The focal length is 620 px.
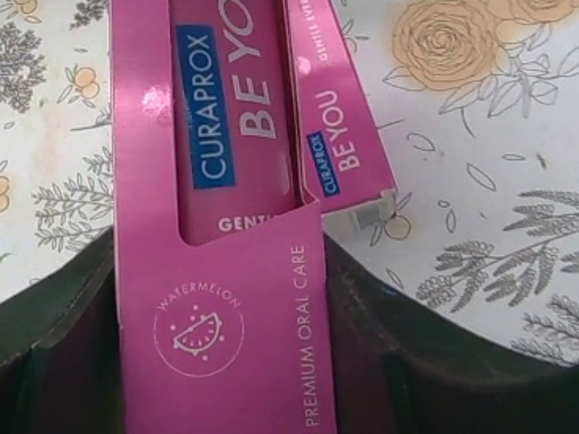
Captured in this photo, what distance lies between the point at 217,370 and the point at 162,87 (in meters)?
0.05

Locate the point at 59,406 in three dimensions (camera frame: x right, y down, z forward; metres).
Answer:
(-0.030, 0.025, 0.080)

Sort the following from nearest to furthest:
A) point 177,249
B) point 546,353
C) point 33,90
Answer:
point 177,249 < point 546,353 < point 33,90

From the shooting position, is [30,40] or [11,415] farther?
[30,40]

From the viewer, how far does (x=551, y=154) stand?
227 millimetres

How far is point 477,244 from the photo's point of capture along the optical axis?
0.23 meters

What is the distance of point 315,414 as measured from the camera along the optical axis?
105 millimetres

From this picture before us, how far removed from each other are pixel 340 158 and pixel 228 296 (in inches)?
4.10

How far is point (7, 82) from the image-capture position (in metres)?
0.27

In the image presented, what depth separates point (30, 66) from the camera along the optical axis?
27.0 centimetres

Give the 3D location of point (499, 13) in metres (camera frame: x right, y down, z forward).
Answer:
(0.081, -0.079, 0.241)

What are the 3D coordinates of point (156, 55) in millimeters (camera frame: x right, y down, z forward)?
(-24, -29, 107)

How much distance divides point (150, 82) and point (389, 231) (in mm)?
141

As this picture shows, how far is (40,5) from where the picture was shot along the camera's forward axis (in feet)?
0.91

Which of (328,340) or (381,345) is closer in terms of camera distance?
(381,345)

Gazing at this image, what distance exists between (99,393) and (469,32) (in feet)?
0.65

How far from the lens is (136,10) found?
0.353ft

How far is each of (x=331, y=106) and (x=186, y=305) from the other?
118 mm

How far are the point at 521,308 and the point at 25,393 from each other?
18.5 centimetres

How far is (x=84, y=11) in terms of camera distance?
0.27 metres

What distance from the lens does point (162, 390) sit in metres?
0.10

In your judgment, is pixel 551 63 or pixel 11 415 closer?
pixel 11 415

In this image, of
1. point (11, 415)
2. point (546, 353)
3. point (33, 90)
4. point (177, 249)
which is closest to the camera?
point (11, 415)
